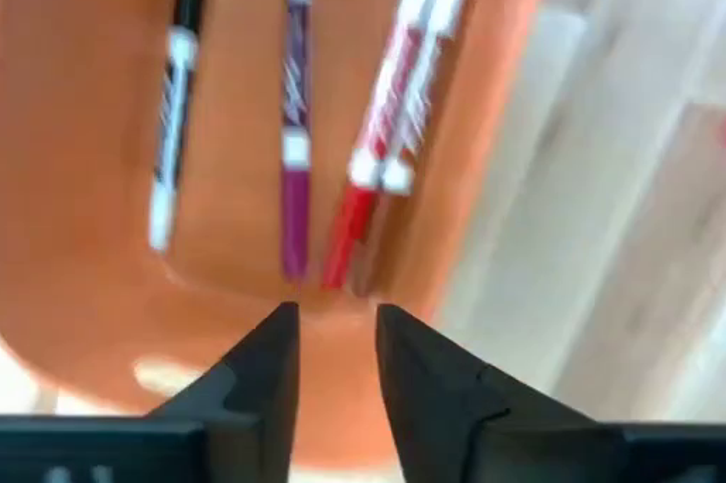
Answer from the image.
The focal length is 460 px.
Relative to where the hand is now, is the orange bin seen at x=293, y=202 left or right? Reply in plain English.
Left, as far as I can tell.
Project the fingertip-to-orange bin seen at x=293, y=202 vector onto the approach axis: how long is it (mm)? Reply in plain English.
86 mm in the pointing direction.
